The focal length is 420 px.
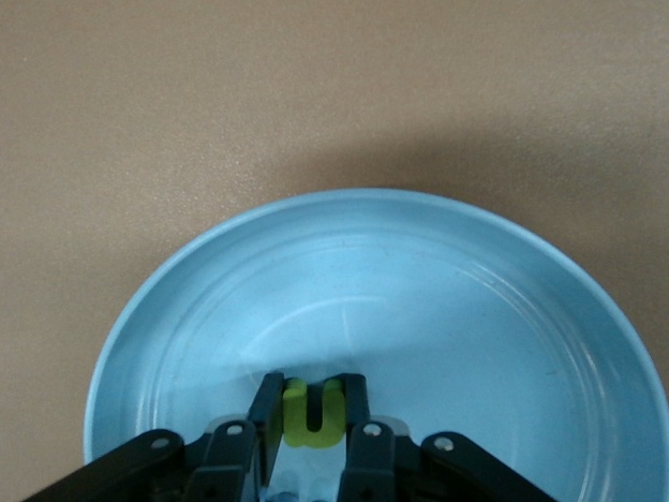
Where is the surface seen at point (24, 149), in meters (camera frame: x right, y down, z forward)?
(-0.120, -0.039, 0.161)

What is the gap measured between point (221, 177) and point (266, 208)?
0.124 ft

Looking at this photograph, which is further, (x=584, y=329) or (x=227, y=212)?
(x=227, y=212)

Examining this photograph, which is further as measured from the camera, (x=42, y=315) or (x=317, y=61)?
(x=42, y=315)

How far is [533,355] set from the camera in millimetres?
149

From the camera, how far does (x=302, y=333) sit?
6.23 inches

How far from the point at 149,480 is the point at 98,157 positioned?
4.62 inches

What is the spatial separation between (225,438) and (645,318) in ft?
0.495

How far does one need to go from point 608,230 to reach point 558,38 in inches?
2.68

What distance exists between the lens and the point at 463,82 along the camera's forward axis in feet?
0.468

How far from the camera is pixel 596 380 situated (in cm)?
14.1

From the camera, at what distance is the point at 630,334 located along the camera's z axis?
123 millimetres

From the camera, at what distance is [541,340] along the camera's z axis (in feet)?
0.481

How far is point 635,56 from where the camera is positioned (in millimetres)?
136

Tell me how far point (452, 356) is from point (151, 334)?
111 mm

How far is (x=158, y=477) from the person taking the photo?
4.07 inches

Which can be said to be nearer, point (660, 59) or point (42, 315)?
point (660, 59)

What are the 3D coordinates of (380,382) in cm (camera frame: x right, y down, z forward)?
(1.7, 5.0, 15.8)

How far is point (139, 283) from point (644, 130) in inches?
7.58

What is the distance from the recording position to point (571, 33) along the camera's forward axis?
0.137 metres

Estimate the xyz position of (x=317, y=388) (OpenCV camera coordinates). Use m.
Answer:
(-0.006, 0.053, 0.160)
